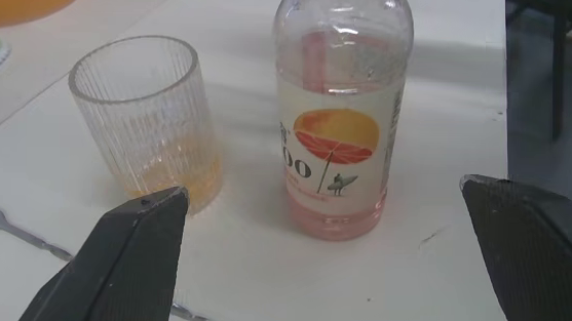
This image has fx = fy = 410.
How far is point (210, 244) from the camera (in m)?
0.241
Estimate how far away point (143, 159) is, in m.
0.218
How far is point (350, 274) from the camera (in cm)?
22.1
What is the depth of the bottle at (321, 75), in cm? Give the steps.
Actual size ≈ 5.5 cm
Edge pixels: (277, 75), (404, 75)
Size in pixels = 404 - 277 = 127 px
Depth = focal length * actual size / size in pixels = 410 * 5.5 / 127 = 17.8 cm
